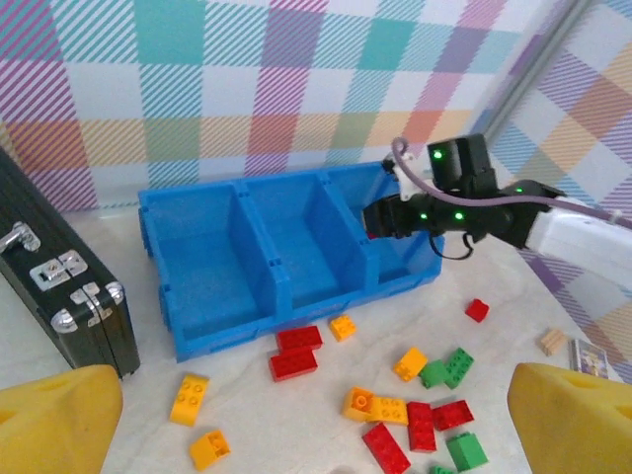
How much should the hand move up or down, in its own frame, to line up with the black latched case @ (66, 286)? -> 11.8 cm down.
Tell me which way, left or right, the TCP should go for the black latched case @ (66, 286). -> Left.
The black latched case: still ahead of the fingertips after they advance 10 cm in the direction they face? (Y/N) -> Y.
